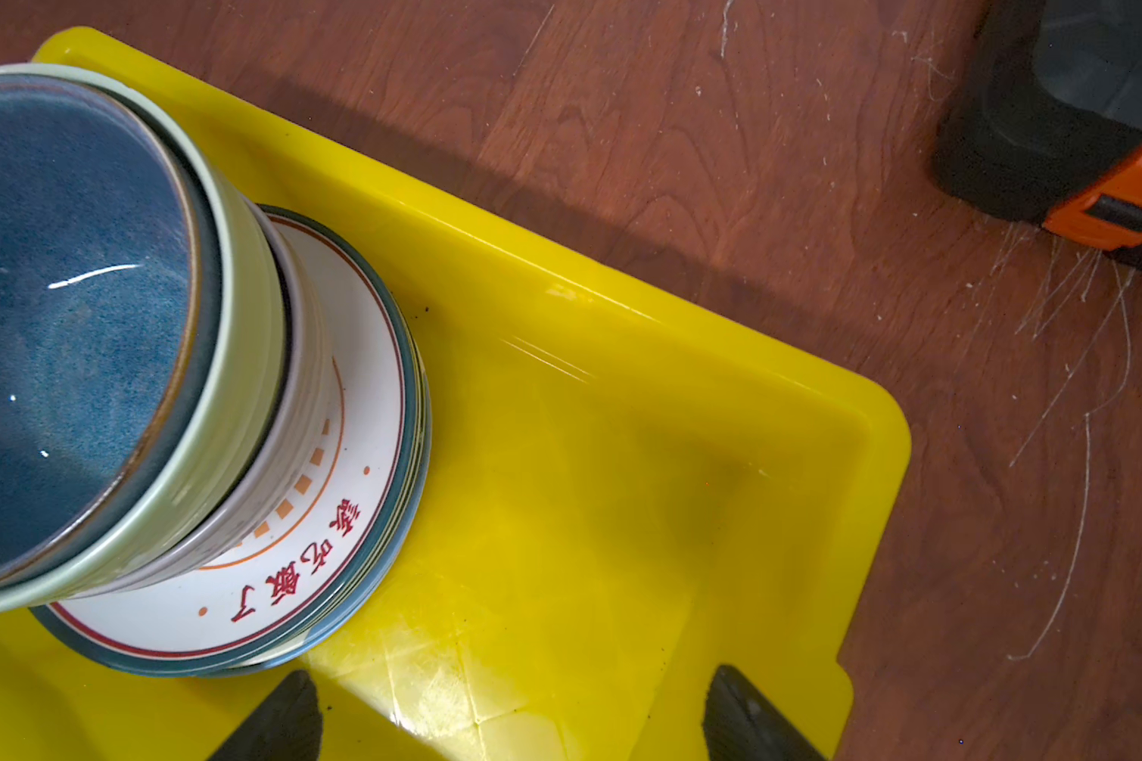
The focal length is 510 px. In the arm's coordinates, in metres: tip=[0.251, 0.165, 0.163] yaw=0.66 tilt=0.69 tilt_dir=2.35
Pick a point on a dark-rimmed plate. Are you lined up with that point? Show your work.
Dark-rimmed plate: pixel (416, 436)
Spot straight below the gripper: (534, 593)
Error right in the picture ≈ -0.049 m
Error up in the picture ≈ 0.066 m
Picture right, in the arm's axes = (cos(yaw), sin(yaw)) = (cos(0.66), sin(0.66)) = (0.790, 0.613)
Picture up, in the arm's axes = (-sin(yaw), cos(yaw)) = (-0.613, 0.790)
Move = error right × picture right + error up × picture up = -0.049 × (0.790, 0.613) + 0.066 × (-0.613, 0.790) = (-0.079, 0.022) m
New position = tip + move = (0.251, 0.165) + (-0.079, 0.022) = (0.172, 0.187) m
Distance to move = √((-0.079)² + 0.022²) = 0.082 m
Lined up (within 0.02 m)? 0.082 ≥ 0.02, so no
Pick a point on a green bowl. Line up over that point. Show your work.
Green bowl: pixel (245, 389)
Spot straight below the gripper: (534, 593)
Error right in the picture ≈ -0.079 m
Error up in the picture ≈ 0.066 m
Picture right, in the arm's axes = (cos(yaw), sin(yaw)) = (cos(0.66), sin(0.66)) = (0.790, 0.613)
Picture up, in the arm's axes = (-sin(yaw), cos(yaw)) = (-0.613, 0.790)
Move = error right × picture right + error up × picture up = -0.079 × (0.790, 0.613) + 0.066 × (-0.613, 0.790) = (-0.103, 0.004) m
New position = tip + move = (0.251, 0.165) + (-0.103, 0.004) = (0.148, 0.169) m
Distance to move = √((-0.103)² + 0.004²) = 0.103 m
Lined up before the move (within 0.02 m)? 0.103 ≥ 0.02, so no
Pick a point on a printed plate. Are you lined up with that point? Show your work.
Printed plate: pixel (362, 371)
Spot straight below the gripper: (534, 593)
Error right in the picture ≈ -0.075 m
Error up in the picture ≈ 0.094 m
Picture right, in the arm's axes = (cos(yaw), sin(yaw)) = (cos(0.66), sin(0.66)) = (0.790, 0.613)
Picture up, in the arm's axes = (-sin(yaw), cos(yaw)) = (-0.613, 0.790)
Move = error right × picture right + error up × picture up = -0.075 × (0.790, 0.613) + 0.094 × (-0.613, 0.790) = (-0.117, 0.028) m
New position = tip + move = (0.251, 0.165) + (-0.117, 0.028) = (0.134, 0.193) m
Distance to move = √((-0.117)² + 0.028²) = 0.120 m
Lined up (within 0.02 m)? 0.120 ≥ 0.02, so no
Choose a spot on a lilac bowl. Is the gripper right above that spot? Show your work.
Lilac bowl: pixel (295, 442)
Spot straight below the gripper: (534, 593)
Error right in the picture ≈ -0.081 m
Error up in the picture ≈ 0.057 m
Picture right, in the arm's axes = (cos(yaw), sin(yaw)) = (cos(0.66), sin(0.66)) = (0.790, 0.613)
Picture up, in the arm's axes = (-sin(yaw), cos(yaw)) = (-0.613, 0.790)
Move = error right × picture right + error up × picture up = -0.081 × (0.790, 0.613) + 0.057 × (-0.613, 0.790) = (-0.099, -0.005) m
New position = tip + move = (0.251, 0.165) + (-0.099, -0.005) = (0.152, 0.160) m
Distance to move = √((-0.099)² + (-0.005)²) = 0.099 m
Lined up (within 0.02 m)? 0.099 ≥ 0.02, so no
